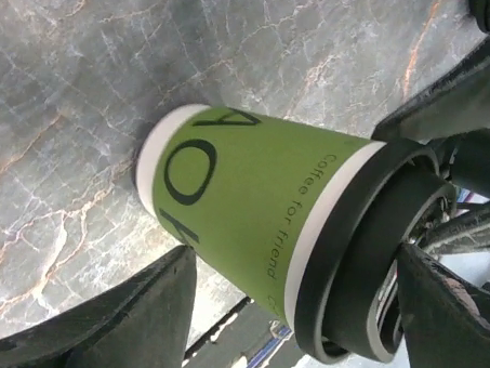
forward distance from the gripper tips along the gripper's pointing direction to the lidless green cup seen at (249, 179) (mm) ... 30
the lidless green cup seen at (249, 179) left/right of gripper ... left
